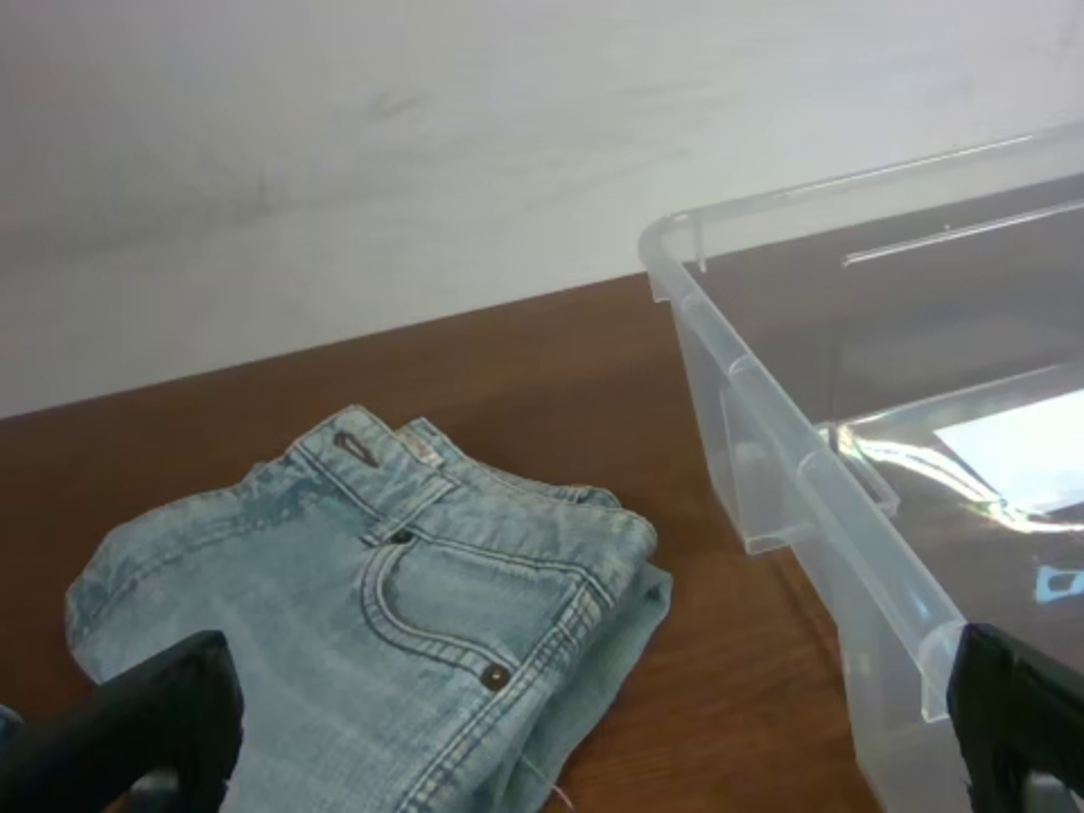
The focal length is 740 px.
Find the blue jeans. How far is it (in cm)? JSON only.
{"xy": [430, 590], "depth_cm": 30.3}
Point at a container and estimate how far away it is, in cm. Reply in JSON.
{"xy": [997, 326], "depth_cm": 39.1}
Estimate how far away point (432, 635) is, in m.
0.270
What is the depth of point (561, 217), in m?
0.607
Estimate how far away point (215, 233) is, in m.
0.570
